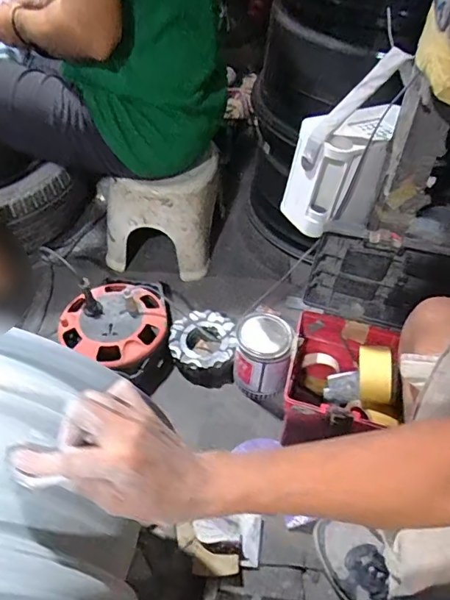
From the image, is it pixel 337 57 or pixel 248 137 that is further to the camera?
pixel 248 137

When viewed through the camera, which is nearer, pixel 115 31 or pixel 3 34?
pixel 115 31

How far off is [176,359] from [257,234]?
434 millimetres

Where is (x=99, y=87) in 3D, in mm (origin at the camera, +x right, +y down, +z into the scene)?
(-211, -358, 781)

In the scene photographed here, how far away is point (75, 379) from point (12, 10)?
2.378 ft

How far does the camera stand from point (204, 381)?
87.6 cm

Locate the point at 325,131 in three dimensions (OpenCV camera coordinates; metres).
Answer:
(0.135, -0.226, 0.626)

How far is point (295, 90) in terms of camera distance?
0.876 m

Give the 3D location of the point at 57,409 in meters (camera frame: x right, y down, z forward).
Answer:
(-0.147, 0.096, 0.408)

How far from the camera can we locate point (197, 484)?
381 millimetres

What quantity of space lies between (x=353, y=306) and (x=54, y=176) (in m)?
0.696

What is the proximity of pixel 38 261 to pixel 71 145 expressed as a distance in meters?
0.324

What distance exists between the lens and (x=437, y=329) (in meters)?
0.539

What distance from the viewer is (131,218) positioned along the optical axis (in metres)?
0.953

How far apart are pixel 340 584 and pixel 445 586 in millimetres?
251

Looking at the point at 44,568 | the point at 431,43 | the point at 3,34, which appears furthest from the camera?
the point at 3,34

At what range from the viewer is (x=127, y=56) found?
0.725 metres

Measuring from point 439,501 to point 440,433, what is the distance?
5.3cm

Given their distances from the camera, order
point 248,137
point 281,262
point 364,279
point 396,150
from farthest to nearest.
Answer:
point 248,137
point 281,262
point 364,279
point 396,150

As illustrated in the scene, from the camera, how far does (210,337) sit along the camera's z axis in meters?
0.906

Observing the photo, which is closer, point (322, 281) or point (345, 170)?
point (345, 170)

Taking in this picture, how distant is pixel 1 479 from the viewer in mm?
360

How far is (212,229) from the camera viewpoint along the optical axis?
1.062m
